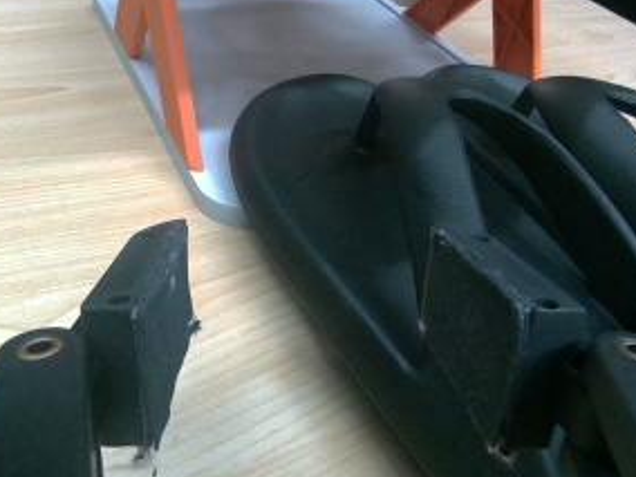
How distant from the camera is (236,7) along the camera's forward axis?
1.209 feet

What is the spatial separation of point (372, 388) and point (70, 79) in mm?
249

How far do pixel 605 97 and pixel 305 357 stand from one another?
162 millimetres

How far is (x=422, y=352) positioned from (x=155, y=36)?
0.183 meters

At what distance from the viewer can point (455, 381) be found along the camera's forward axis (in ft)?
0.317

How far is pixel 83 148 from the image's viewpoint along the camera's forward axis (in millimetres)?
237

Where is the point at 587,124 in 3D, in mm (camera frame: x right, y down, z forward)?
(104, -44, 202)

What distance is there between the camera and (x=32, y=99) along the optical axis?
25.6cm

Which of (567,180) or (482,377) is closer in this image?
(482,377)

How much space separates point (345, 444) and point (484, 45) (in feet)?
1.251

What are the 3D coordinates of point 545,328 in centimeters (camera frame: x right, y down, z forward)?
(3.3, 1.3, 7.6)

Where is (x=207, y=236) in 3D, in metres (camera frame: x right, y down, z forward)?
(-0.050, -0.001, 0.215)

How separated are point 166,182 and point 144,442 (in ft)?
0.579

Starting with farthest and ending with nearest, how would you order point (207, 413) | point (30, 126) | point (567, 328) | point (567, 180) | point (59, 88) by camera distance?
point (59, 88) → point (30, 126) → point (567, 180) → point (207, 413) → point (567, 328)

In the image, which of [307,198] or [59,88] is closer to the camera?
[307,198]

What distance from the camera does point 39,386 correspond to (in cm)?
5.7

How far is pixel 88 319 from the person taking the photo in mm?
69

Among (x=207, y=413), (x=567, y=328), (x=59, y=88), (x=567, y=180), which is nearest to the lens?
(x=567, y=328)

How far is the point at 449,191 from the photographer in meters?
0.161

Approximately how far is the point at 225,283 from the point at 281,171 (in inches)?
2.08

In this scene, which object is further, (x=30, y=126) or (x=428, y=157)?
(x=30, y=126)

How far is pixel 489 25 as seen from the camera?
1.537ft

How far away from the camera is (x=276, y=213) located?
191mm
